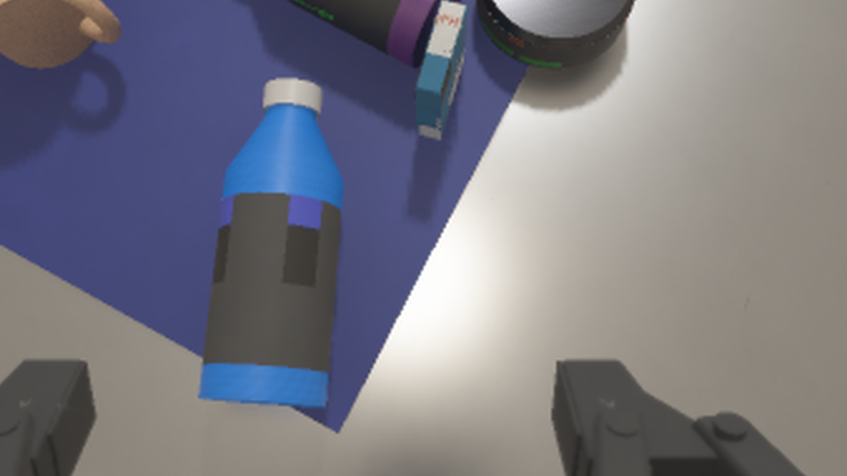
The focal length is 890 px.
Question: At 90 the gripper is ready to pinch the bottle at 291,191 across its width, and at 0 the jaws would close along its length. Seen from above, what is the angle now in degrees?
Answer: 86°

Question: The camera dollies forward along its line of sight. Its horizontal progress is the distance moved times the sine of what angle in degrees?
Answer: 12°

